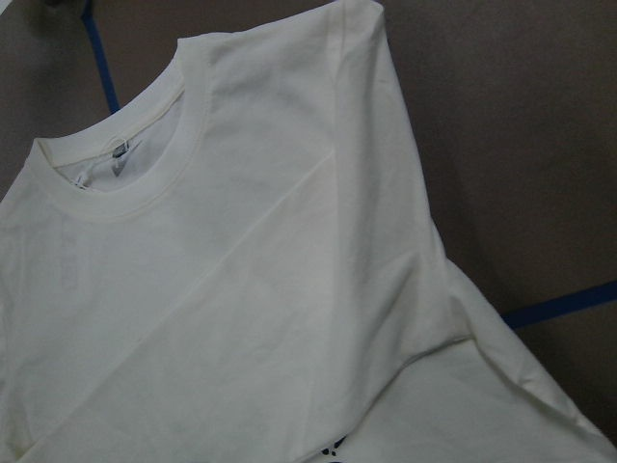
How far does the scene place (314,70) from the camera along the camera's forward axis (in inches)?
12.06

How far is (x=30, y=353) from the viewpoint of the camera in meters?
0.398

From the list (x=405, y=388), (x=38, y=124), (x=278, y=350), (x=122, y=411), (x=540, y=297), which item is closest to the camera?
(x=540, y=297)

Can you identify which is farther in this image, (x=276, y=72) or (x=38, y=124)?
(x=38, y=124)

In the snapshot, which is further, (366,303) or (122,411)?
(122,411)

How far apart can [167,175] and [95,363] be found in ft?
0.552

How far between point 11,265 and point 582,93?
0.473m

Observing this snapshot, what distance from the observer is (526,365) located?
24.4 cm

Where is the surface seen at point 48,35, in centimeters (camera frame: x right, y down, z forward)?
(-23.6, -17.6, 40.2)

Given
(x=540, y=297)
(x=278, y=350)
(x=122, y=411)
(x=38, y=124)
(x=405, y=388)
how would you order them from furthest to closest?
(x=38, y=124), (x=122, y=411), (x=278, y=350), (x=405, y=388), (x=540, y=297)

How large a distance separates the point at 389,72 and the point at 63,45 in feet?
0.983

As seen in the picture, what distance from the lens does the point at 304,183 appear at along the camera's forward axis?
1.009 ft

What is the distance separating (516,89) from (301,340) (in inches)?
8.06

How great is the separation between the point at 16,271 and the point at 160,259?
0.543 ft

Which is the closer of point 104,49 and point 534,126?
point 534,126

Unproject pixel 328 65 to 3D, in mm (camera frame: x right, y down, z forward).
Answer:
(13, -112, 303)

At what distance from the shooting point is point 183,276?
13.39 inches

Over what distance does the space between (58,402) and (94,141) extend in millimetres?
227

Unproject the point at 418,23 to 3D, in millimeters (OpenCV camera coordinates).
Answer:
(69, -130, 281)

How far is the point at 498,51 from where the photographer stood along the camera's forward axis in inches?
10.35

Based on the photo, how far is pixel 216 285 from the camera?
1.078 feet

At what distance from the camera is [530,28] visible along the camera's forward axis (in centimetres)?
25.7

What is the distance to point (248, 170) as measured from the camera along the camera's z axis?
32.3cm
